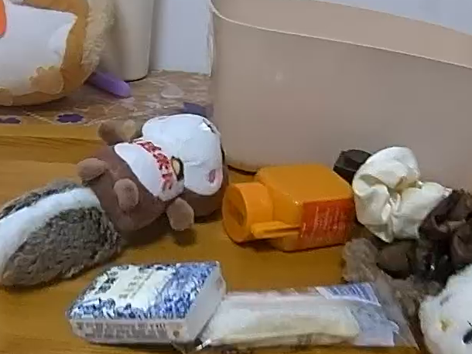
How long is the blue-and-white floral tissue pack at (154, 302) physically in cm? approx. 7.1 centimetres
